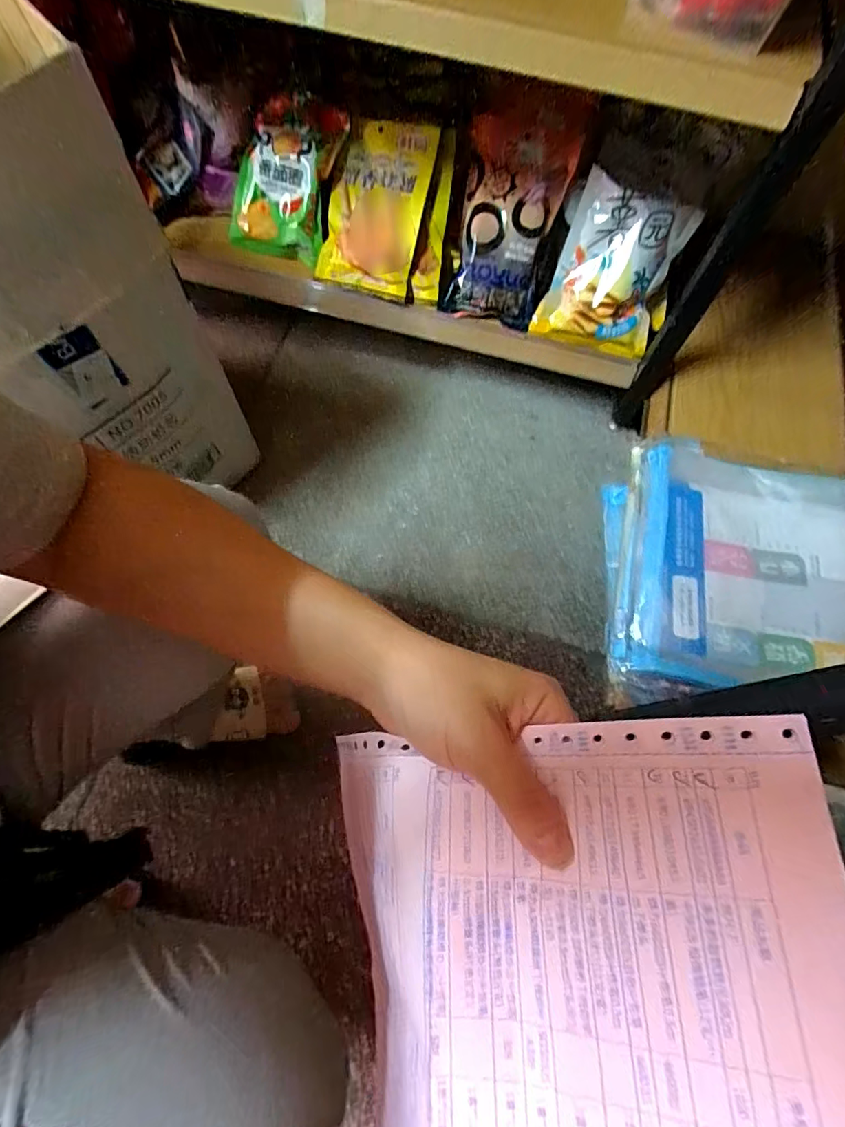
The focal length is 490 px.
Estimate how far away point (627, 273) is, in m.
0.68
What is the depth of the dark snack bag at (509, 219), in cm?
70.5
